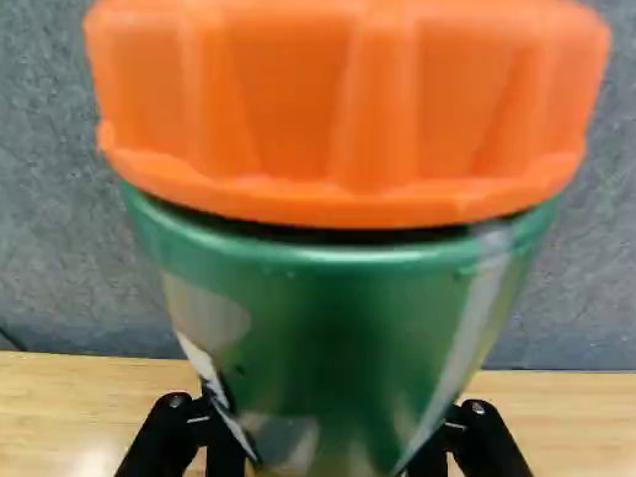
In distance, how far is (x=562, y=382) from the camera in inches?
7.92

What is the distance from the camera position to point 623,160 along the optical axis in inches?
5.50

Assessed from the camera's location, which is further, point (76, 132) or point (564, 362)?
point (564, 362)

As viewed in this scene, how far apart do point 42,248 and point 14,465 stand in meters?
0.132

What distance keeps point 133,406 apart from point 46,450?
51mm

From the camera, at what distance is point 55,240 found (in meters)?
0.182

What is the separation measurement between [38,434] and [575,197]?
1.139ft

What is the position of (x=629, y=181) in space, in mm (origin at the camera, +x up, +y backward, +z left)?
(29, -145, -158)

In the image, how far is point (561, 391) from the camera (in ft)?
0.642

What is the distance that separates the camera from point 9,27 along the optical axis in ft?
0.395

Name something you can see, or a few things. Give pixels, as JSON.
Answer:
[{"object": "green bottle", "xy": [340, 321]}, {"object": "orange cap", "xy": [347, 101]}]

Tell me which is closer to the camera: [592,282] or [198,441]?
[198,441]

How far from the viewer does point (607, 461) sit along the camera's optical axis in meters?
0.158

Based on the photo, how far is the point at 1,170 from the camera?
0.156 metres

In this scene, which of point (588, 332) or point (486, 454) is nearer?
point (486, 454)

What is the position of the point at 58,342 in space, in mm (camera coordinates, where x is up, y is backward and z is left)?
(-88, -244, 221)

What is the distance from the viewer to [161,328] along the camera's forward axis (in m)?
0.228

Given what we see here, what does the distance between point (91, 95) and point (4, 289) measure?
0.178 meters
